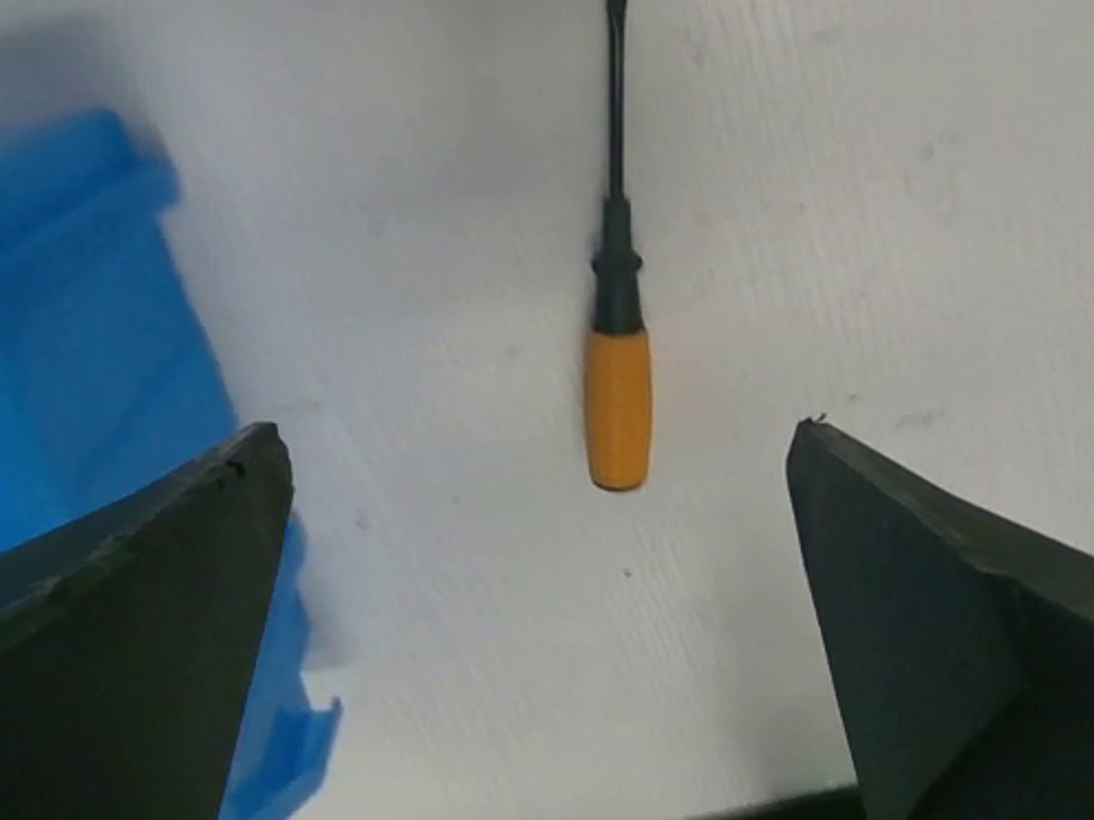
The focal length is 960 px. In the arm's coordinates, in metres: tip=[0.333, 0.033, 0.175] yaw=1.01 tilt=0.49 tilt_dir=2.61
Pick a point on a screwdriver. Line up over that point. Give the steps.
Screwdriver: at (616, 386)
Going straight down, the gripper lands at: (556, 182)
Offset right in the picture ≈ 0.019 m
Offset up in the picture ≈ -0.062 m
Picture right, in the arm's axes = (cos(yaw), sin(yaw)) = (cos(1.01), sin(1.01)) = (0.532, 0.847)
Picture up, in the arm's axes = (-sin(yaw), cos(yaw)) = (-0.847, 0.532)
Move = offset right × picture right + offset up × picture up = 0.019 × (0.532, 0.847) + (-0.062) × (-0.847, 0.532) = (0.063, -0.017) m
Target = tip + move = (0.333, 0.033) + (0.063, -0.017) = (0.396, 0.016) m
Length of the move = √(0.063² + (-0.017)²) = 0.065 m
Lined up before the move (within 0.02 m)? 0.065 ≥ 0.02, so no
